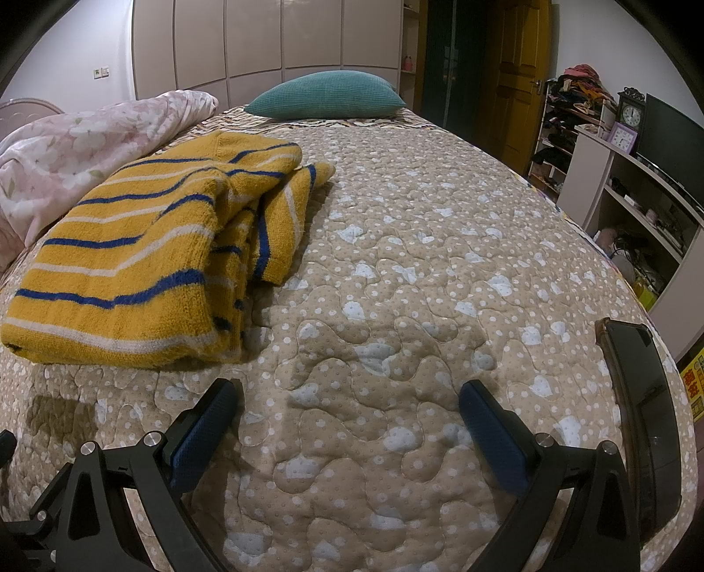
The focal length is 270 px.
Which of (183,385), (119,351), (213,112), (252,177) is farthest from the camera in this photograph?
(213,112)

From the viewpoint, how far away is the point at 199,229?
0.09m

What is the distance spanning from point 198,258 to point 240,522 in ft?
0.32

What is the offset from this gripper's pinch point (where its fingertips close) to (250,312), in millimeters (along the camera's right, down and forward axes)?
(-53, -32, 10)

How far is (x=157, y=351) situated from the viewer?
0.269ft

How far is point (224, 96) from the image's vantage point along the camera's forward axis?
1.46m

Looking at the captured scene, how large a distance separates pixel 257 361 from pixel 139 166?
0.622 ft

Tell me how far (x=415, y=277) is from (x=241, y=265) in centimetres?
9.8

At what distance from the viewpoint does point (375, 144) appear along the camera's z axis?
37.4 centimetres

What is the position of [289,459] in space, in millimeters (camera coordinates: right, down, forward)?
(-22, 59, 89)

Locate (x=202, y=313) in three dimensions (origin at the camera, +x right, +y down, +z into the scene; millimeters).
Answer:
(-49, 3, 82)

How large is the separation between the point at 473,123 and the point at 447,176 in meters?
3.21

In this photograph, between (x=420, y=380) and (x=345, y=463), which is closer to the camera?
(x=345, y=463)

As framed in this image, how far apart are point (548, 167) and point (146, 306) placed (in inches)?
98.36

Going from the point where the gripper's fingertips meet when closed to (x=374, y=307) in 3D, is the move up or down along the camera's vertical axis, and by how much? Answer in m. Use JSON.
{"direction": "up", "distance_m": 0.034}

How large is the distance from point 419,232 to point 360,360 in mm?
115

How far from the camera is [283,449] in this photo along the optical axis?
9.2 cm

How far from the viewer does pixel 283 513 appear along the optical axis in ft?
0.24

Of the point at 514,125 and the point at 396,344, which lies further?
the point at 514,125

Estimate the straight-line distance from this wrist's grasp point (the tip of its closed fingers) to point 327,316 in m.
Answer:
0.03

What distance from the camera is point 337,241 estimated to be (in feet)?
0.59

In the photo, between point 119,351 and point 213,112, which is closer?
point 119,351

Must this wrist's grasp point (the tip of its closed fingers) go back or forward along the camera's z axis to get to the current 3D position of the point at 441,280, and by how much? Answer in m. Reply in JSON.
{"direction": "forward", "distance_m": 0.027}

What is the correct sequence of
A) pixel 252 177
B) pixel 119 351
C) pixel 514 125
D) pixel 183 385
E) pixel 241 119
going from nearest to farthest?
1. pixel 119 351
2. pixel 183 385
3. pixel 252 177
4. pixel 241 119
5. pixel 514 125

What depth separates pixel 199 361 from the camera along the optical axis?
0.383 feet

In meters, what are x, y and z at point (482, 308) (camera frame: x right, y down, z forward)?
(0.077, 0.003, 0.141)

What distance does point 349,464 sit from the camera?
8.8cm
